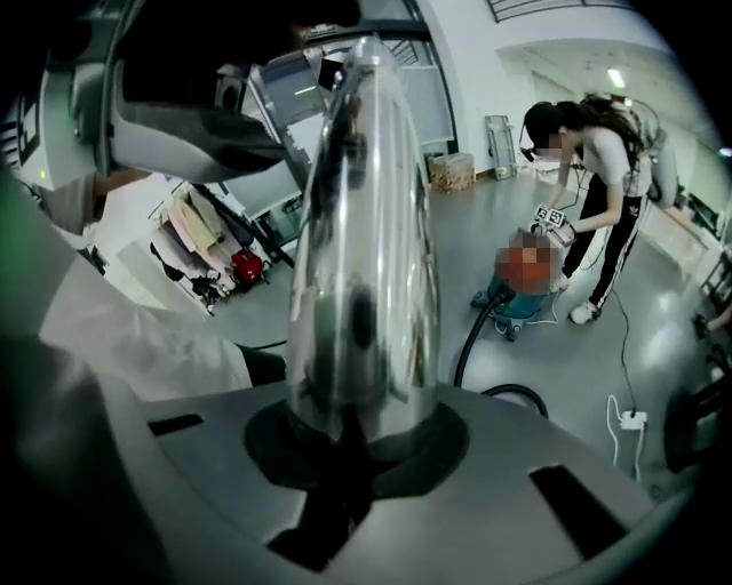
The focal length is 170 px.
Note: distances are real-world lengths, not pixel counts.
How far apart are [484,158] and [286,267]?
3.742 meters

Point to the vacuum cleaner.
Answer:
[528,283]

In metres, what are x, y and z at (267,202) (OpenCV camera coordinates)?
(-1.332, -1.167, 2.142)

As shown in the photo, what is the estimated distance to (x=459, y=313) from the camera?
1017 millimetres

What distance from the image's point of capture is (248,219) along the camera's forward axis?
7.125ft

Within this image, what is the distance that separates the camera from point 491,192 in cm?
203.8

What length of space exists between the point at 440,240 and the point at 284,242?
2.208 m

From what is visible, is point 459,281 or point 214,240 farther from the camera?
point 214,240

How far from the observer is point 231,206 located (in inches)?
60.43

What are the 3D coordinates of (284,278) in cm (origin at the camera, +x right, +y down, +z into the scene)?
(-94.4, -8.4, 202.0)

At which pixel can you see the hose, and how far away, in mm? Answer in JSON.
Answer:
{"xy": [471, 338], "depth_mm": 707}

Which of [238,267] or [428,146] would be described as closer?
[238,267]

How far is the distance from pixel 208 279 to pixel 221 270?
32.4cm

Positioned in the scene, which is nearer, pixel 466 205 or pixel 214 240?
pixel 214 240

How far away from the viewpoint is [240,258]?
6.175 feet

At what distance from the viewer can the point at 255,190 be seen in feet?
6.506

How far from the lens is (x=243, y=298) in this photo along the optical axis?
6.612 feet

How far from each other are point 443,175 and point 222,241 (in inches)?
127.32

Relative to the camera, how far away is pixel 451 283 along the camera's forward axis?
1.201 m
